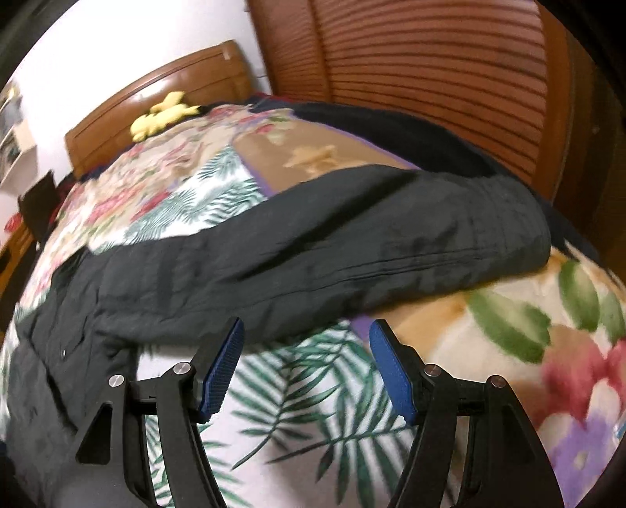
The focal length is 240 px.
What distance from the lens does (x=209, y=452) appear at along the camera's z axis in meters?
0.11

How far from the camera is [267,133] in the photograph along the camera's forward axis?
39.3cm

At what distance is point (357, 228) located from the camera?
16.7 cm

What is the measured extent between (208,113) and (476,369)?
5.189 feet

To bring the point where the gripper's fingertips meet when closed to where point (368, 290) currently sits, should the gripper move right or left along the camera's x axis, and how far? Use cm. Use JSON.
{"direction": "right", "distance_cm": 3.5}

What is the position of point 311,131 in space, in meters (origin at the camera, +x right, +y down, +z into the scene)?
(0.007, -0.202, 0.343)

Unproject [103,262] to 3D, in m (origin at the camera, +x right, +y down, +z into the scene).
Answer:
(-0.340, 0.004, 0.296)

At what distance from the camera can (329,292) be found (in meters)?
0.15

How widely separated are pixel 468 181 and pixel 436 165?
0.212 feet

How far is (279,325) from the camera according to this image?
5.83 inches

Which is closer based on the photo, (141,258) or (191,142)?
(141,258)

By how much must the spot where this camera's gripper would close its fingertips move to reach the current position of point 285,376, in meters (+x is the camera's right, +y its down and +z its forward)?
(-0.014, 0.036, 0.006)

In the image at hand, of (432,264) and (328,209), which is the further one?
(328,209)

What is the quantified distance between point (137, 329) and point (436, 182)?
285 mm

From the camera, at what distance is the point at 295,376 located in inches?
5.25

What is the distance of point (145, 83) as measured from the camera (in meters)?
1.03

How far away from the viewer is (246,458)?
104 millimetres

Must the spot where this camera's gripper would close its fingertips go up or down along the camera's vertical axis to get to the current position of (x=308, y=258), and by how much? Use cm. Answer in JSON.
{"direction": "up", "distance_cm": 3.7}

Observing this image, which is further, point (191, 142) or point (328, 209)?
point (191, 142)

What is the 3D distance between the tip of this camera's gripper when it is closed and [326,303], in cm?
2.1

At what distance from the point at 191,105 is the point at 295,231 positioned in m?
1.65

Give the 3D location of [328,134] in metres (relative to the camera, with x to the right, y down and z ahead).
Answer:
(0.032, -0.183, 0.318)

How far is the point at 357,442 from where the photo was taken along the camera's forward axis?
0.10 metres

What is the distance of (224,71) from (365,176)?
1714 mm

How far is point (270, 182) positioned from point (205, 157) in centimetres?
31.9

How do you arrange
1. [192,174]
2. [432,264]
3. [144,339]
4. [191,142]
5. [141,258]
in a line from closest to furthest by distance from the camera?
[432,264], [144,339], [141,258], [192,174], [191,142]

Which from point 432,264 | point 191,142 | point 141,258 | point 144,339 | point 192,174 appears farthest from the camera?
point 191,142
